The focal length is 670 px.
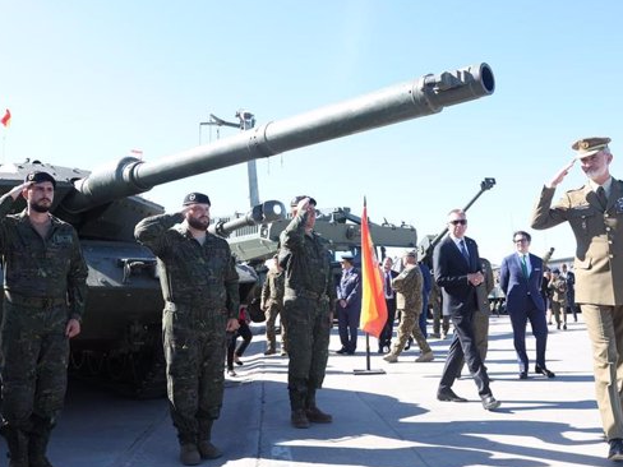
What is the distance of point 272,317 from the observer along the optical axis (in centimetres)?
1121

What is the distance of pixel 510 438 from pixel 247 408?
2627mm

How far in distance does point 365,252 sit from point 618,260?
175 inches

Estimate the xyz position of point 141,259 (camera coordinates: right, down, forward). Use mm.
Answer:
(-1523, 233, 6031)

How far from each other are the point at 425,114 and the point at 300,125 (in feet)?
2.95

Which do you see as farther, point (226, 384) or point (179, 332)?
point (226, 384)

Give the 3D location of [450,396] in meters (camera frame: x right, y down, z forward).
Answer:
(1.24, 1.45, 5.96)

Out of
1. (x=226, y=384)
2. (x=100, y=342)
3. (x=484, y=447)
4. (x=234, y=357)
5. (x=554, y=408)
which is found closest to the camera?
(x=484, y=447)

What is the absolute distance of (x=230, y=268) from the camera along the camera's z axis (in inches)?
192

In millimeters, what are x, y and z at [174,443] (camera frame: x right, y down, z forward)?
(-1024, 1568, 5047)

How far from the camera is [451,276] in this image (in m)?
5.99

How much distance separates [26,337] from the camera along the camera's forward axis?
4.08 m

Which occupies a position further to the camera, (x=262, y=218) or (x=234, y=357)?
(x=234, y=357)

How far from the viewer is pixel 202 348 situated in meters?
4.56

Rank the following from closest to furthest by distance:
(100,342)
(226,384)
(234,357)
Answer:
(100,342) → (226,384) → (234,357)

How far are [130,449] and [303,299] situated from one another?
1686mm

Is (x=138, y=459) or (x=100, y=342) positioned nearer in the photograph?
(x=138, y=459)

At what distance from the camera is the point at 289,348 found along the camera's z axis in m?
5.35

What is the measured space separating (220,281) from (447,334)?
11371 millimetres

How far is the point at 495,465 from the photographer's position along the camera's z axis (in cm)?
386

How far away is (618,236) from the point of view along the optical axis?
400cm

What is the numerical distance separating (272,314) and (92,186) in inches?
221

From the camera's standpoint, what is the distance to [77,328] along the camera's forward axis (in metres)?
4.38
